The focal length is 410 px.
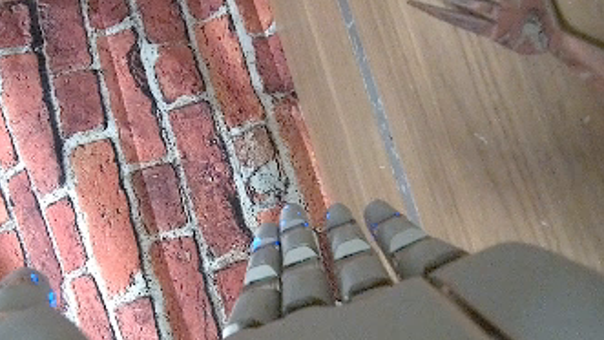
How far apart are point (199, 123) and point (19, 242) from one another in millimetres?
308

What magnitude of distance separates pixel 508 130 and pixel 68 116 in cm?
51.3

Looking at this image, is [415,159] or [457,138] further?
[415,159]

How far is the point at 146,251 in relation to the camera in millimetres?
477

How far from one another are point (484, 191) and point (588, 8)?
0.09 metres

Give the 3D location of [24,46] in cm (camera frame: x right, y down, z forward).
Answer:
(-38.9, -15.9, 53.1)

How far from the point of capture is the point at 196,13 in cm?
61.8

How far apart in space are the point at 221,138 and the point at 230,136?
0.041 feet

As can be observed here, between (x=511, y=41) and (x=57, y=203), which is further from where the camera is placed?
(x=57, y=203)

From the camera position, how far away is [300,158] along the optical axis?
566mm

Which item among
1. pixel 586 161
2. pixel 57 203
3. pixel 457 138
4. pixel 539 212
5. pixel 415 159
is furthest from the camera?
pixel 57 203

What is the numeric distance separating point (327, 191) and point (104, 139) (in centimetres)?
29.9

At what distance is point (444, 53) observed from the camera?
0.21 metres

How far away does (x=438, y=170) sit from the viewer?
9.69 inches

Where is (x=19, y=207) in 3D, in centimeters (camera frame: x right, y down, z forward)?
(-40.1, 4.7, 51.7)

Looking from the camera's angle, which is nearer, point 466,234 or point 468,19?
point 468,19

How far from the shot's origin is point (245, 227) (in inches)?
20.22

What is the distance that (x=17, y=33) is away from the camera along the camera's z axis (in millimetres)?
538

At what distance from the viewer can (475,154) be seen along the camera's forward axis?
0.682 feet

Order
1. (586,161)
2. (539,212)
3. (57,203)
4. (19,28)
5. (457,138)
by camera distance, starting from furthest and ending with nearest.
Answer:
(19,28), (57,203), (457,138), (539,212), (586,161)

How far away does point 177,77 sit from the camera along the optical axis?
55.7 cm

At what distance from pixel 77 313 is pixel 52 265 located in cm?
7.3

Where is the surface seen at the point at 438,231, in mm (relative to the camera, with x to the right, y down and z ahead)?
(82, 36, 266)
